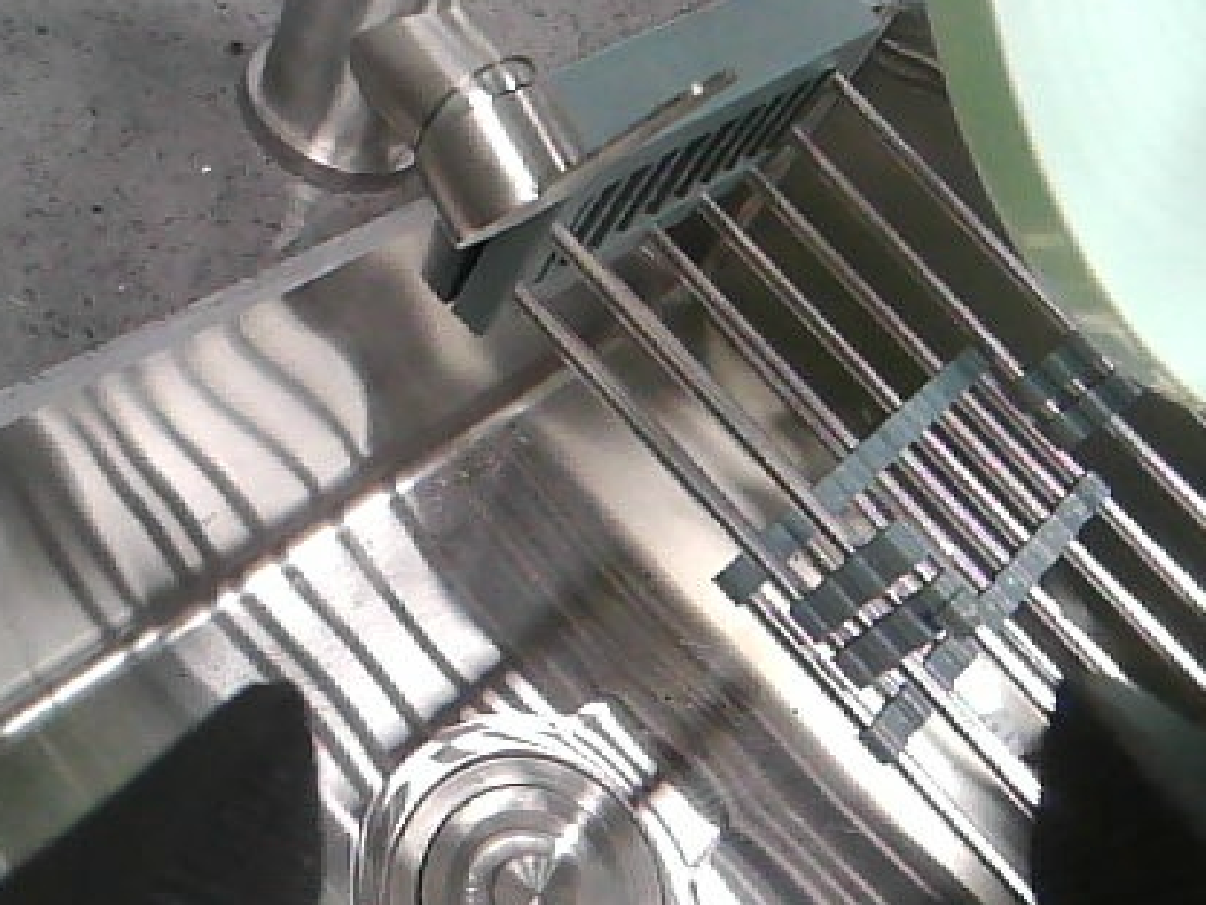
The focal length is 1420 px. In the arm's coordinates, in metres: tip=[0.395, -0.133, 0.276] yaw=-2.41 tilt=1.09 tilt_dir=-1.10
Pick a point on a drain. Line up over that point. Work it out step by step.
Drain: pixel (524, 894)
Spot straight below the gripper: below the image
Gap right in the image: about 0.142 m
Gap up in the image: about 0.134 m
Image right, in the arm's axes = (cos(yaw), sin(yaw)) = (cos(-2.41), sin(-2.41)) = (-0.744, -0.668)
Image up, in the arm's axes = (-sin(yaw), cos(yaw)) = (0.668, -0.744)
Move = gap right * image right + gap up * image up = 0.142 * (-0.744, -0.668) + 0.134 * (0.668, -0.744) = (-0.016, -0.195) m
Goal = tip + move = (0.395, -0.133) + (-0.016, -0.195) = (0.379, -0.328) m
Length of the move = sqrt((-0.016)^2 + (-0.195)^2) = 0.196 m
Lined up to begin with (within 0.02 m)? 0.196 >= 0.02, so no
